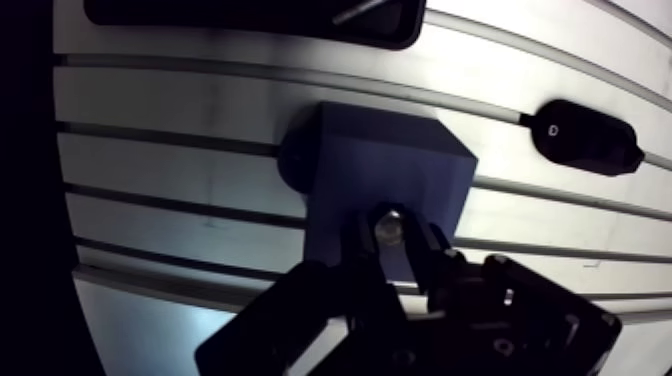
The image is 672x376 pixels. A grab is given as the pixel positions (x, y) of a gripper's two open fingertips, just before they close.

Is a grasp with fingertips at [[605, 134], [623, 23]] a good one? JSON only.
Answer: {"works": false, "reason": "finger_hits_object"}

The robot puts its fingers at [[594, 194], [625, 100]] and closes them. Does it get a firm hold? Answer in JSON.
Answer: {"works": true}

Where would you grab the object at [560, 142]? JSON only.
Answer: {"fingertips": [[590, 193], [616, 99]]}

